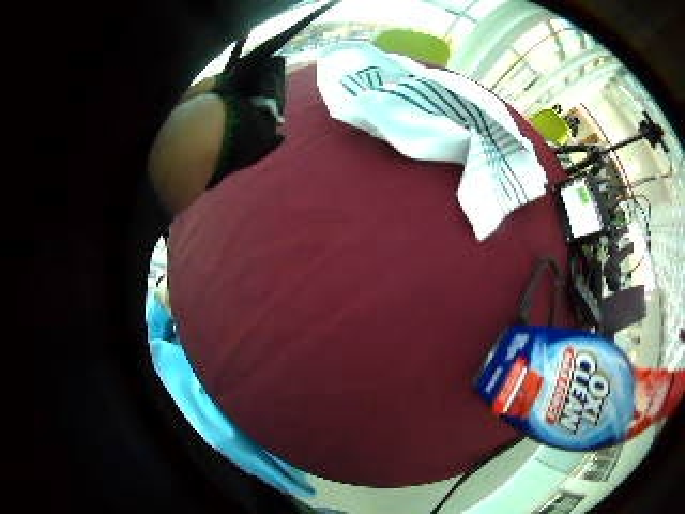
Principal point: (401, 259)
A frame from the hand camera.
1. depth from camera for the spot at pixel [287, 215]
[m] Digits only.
0.125
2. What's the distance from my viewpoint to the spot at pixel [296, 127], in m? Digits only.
0.134
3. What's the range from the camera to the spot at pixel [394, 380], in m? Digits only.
0.127
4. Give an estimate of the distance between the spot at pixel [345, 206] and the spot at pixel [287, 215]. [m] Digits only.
0.051
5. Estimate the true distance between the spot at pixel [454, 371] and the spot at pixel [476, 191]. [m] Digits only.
0.182
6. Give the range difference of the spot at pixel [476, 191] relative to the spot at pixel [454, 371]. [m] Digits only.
0.025
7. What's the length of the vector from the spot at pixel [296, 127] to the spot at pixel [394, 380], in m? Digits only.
0.273
